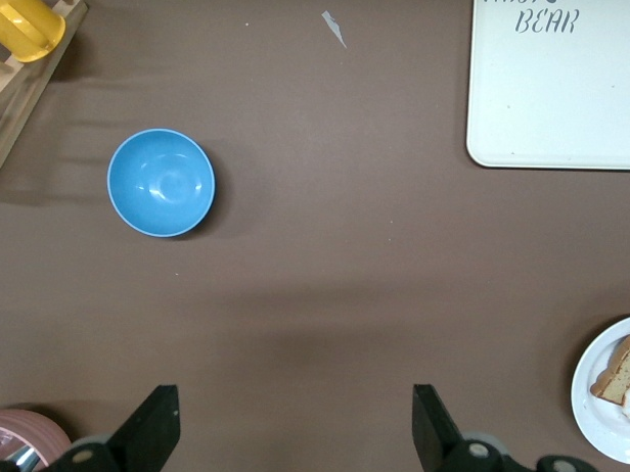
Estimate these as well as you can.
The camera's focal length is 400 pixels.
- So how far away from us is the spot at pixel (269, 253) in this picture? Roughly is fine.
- 559 mm.
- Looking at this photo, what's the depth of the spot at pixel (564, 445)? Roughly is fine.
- 580 mm.
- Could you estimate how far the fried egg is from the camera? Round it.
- I can't tell, because I don't see any fried egg.
